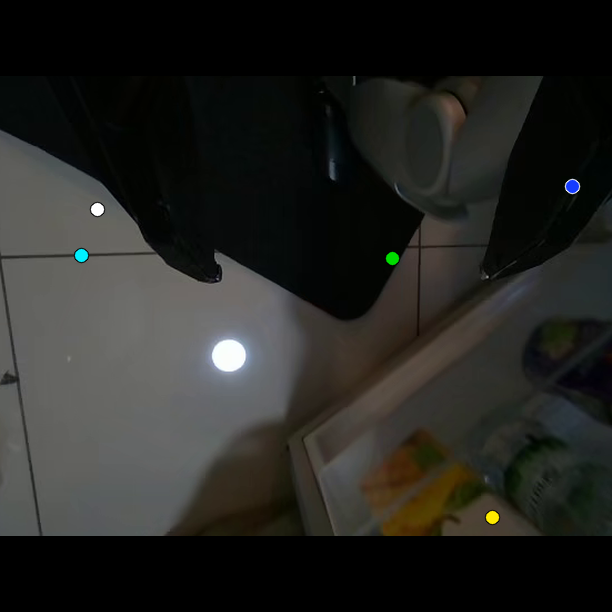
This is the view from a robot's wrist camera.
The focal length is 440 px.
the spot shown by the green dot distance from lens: 73.2 centimeters.
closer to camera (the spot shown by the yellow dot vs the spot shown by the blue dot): The spot shown by the blue dot.
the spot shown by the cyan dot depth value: 62.5 centimeters.
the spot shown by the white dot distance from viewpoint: 61.5 centimeters.
